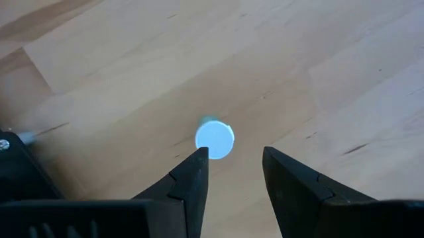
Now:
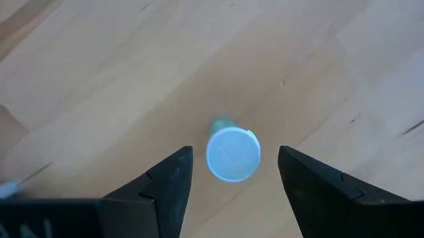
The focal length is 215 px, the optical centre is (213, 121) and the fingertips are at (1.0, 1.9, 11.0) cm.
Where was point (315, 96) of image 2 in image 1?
[285, 113]
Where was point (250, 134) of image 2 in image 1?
[229, 128]
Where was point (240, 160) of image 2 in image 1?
[218, 145]
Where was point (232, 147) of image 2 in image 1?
[215, 135]
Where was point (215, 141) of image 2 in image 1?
[203, 129]
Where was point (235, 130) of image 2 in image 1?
[219, 123]
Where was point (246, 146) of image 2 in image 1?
[224, 136]
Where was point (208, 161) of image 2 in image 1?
[196, 144]
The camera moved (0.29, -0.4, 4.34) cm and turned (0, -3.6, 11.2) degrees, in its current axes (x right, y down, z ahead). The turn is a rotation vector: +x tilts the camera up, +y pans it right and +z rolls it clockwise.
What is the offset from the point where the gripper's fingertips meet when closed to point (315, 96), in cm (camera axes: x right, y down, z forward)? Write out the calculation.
Match in image 1: (285, 113)
Lens distortion: small
Corrected for the turn = (285, 113) rotated by (0, 3.6, -11.2) degrees = (297, 97)
Parallax in x = 297 - 315 = -18 px
Pixels from centre = 297 - 213 = 84 px
Depth = (focal length * move right - pixels from centre * move ahead) / parallax = (215 * 0.29 - 84 * 4.34) / (-18) = (62.35 - 364.56) / (-18) = -302.21 / (-18) = 16.8 cm
Right of the camera = (x - centre x) * depth / focal length = (315 - 213) * 16.8 / 215 = 8.0 cm
Down from the camera = (y - centre y) * depth / focal length = (96 - 121) * 16.8 / 215 = -2.0 cm
Offset = (right, down, depth) - fingertips = (8.0, -2.0, 16.8) - (1.0, 1.9, 11.0) = (7.0, -3.9, 5.8) cm
Between the fingers? no
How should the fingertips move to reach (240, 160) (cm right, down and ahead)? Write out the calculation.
Match in image 1: (218, 145)
Lens distortion: small
Corrected for the turn = (218, 145) rotated by (0, 3.6, -11.2) degrees = (236, 142)
Parallax in y = 142 - 160 = -18 px
Pixels from centre = 142 - 121 = 21 px
Depth = (focal length * move down - pixels from centre * move ahead) / parallax = (215 * (-0.4) - 21 * 4.34) / (-18) = (-86 - 91.14) / (-18) = -177.14 / (-18) = 9.8 cm
Right of the camera = (x - centre x) * depth / focal length = (240 - 213) * 9.8 / 215 = 1.2 cm
Down from the camera = (y - centre y) * depth / focal length = (160 - 121) * 9.8 / 215 = 1.8 cm
Offset = (right, down, depth) - fingertips = (1.2, 1.8, 9.8) - (1.0, 1.9, 11.0) = (0.2, -0.1, -1.2) cm
Between the fingers? yes
